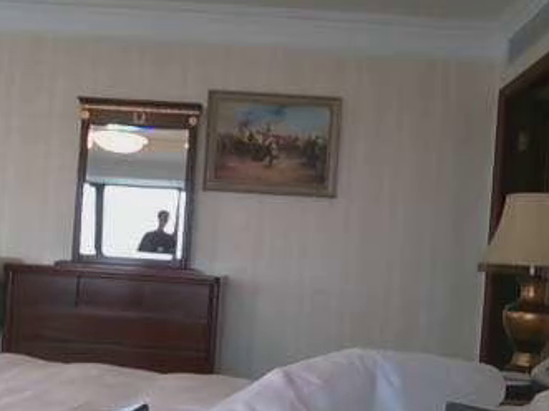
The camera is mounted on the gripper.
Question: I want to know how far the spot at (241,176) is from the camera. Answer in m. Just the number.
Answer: 3.99

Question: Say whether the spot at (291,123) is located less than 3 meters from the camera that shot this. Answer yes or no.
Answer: no

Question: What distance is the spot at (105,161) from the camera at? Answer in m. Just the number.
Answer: 3.96

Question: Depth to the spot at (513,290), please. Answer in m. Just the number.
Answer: 3.77

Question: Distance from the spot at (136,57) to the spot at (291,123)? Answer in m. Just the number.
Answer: 1.02

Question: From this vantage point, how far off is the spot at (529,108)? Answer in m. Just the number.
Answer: 3.85

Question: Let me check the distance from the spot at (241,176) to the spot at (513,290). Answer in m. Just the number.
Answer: 1.73

